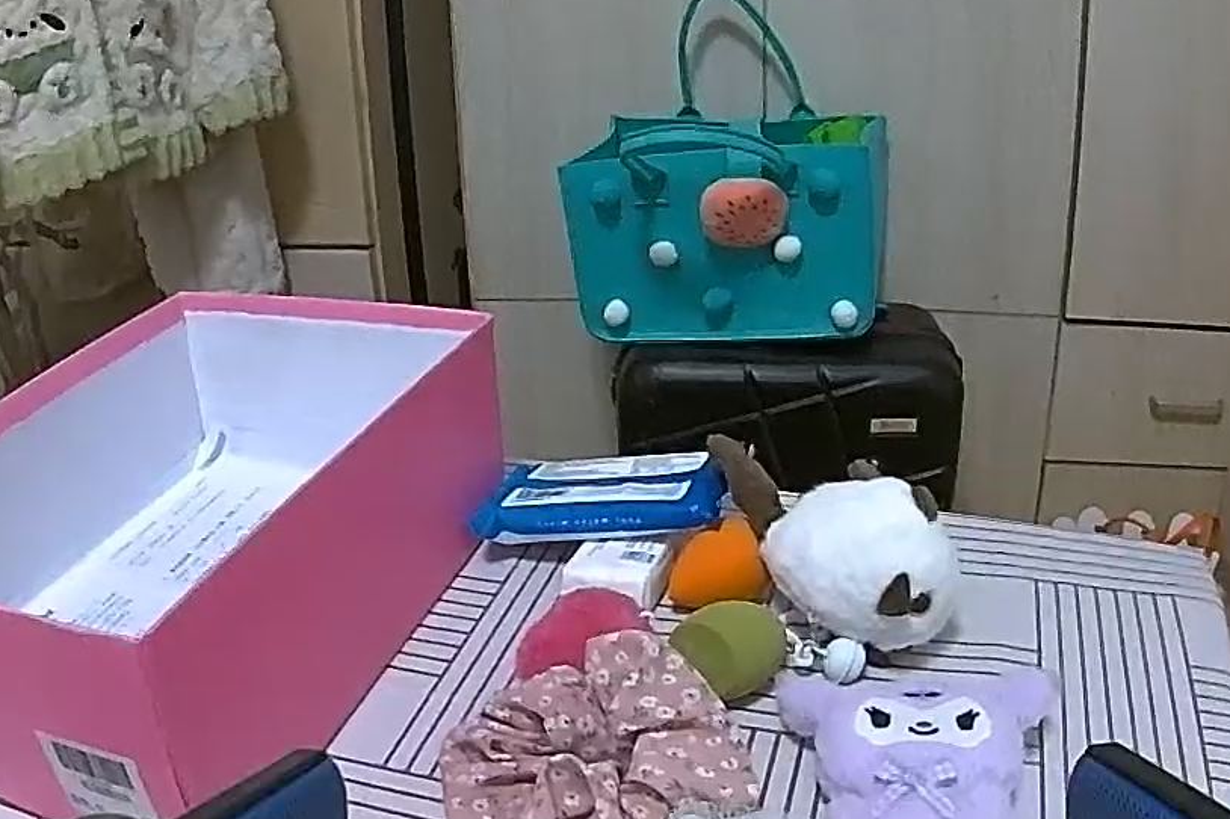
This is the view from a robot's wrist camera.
Operator: Which side, left or right, should the arm veer to avoid clipping the white round plush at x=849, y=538?
Robot: Left.
Operator: If the photo were rotated a quarter turn clockwise, would the white round plush end up nearer the top or bottom?
Robot: Bottom.
